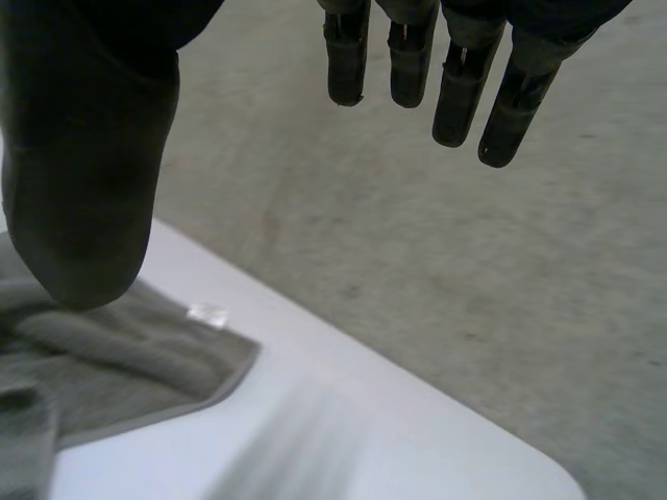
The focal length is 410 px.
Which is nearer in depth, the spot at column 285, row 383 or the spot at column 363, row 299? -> The spot at column 285, row 383 is nearer the lens.
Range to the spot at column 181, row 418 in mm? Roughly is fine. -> It's about 391 mm away.
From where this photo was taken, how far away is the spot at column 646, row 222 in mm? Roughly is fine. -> 562 mm, roughly.
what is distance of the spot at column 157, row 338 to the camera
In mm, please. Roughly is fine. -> Somewhere near 478 mm.
